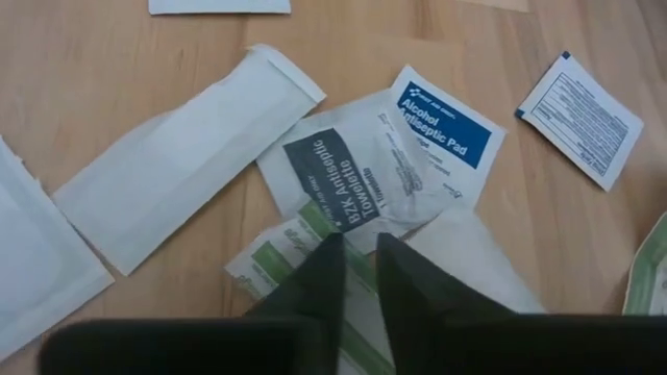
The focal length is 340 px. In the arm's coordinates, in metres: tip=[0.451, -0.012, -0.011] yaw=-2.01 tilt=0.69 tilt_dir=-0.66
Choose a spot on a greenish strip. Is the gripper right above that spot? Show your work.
Greenish strip: at (267, 255)
Spot straight below the gripper: (363, 246)
Offset right in the image ≈ -0.030 m
Offset up in the image ≈ -0.004 m
Image right, in the arm's axes = (cos(yaw), sin(yaw)) = (cos(-2.01), sin(-2.01)) = (-0.425, -0.905)
Image up, in the arm's axes = (-sin(yaw), cos(yaw)) = (0.905, -0.425)
Move = offset right × image right + offset up × image up = -0.030 × (-0.425, -0.905) + (-0.004) × (0.905, -0.425) = (0.009, 0.029) m
New position = tip + move = (0.451, -0.012) + (0.009, 0.029) = (0.460, 0.017) m
Length of the move = √(0.009² + 0.029²) = 0.030 m
Lined up (within 0.02 m)? 0.030 ≥ 0.02, so no
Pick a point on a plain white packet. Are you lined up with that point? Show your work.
Plain white packet: at (130, 198)
Spot straight below the gripper: (363, 246)
Offset right in the image ≈ -0.070 m
Offset up in the image ≈ 0.011 m
Image right, in the arm's axes = (cos(yaw), sin(yaw)) = (cos(-2.01), sin(-2.01)) = (-0.425, -0.905)
Image up, in the arm's axes = (-sin(yaw), cos(yaw)) = (0.905, -0.425)
Move = offset right × image right + offset up × image up = -0.070 × (-0.425, -0.905) + 0.011 × (0.905, -0.425) = (0.040, 0.059) m
New position = tip + move = (0.451, -0.012) + (0.040, 0.059) = (0.491, 0.047) m
Length of the move = √(0.040² + 0.059²) = 0.071 m
Lined up (within 0.02 m)? 0.071 ≥ 0.02, so no
